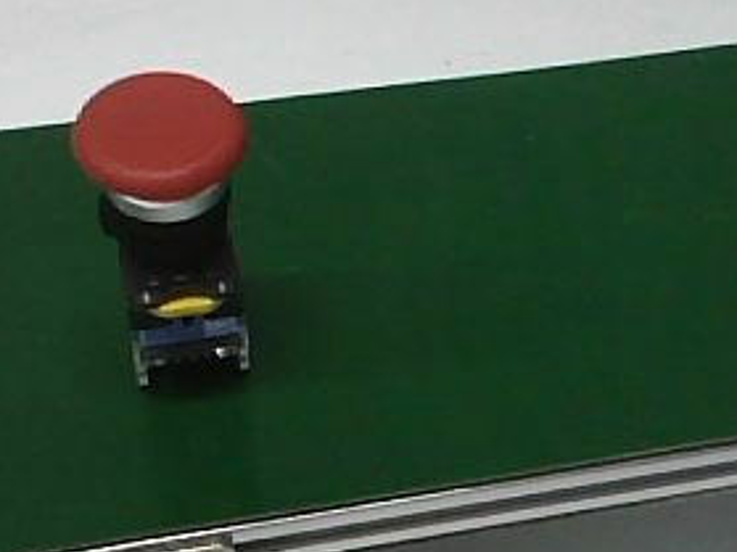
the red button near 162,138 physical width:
3.7 cm
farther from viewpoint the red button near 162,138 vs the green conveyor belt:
the green conveyor belt
